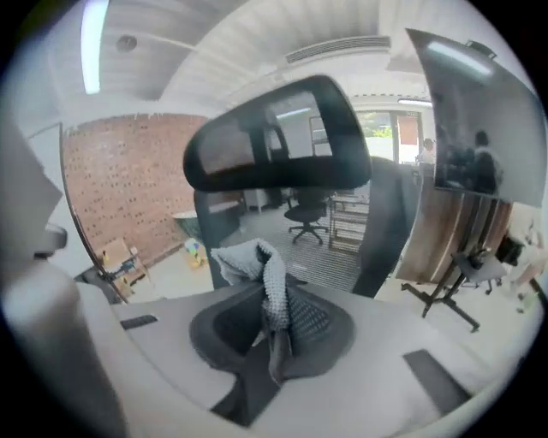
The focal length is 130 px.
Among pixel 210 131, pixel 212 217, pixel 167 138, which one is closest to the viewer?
pixel 210 131

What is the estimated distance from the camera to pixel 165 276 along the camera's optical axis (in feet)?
4.446

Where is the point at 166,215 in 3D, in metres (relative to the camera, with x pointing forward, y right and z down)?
(1.780, -1.809, -0.011)

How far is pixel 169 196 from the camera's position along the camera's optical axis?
5.923ft

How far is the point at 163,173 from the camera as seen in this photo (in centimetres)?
165.8

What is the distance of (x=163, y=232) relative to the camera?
174.9cm

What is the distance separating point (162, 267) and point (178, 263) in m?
0.298

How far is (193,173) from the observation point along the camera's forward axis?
25.5cm

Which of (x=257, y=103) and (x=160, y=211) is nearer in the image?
(x=257, y=103)

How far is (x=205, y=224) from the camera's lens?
1.165 ft

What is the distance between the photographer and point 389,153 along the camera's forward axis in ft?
8.578

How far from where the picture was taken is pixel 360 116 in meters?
2.611

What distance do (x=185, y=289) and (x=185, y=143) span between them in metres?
2.354

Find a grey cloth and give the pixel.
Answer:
(257, 266)

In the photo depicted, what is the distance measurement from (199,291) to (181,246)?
1229 millimetres

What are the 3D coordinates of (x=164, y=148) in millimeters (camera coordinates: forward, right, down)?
(1601, -1823, -1117)

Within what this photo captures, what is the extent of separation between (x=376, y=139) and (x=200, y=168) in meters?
4.302

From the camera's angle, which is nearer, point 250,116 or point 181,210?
point 250,116
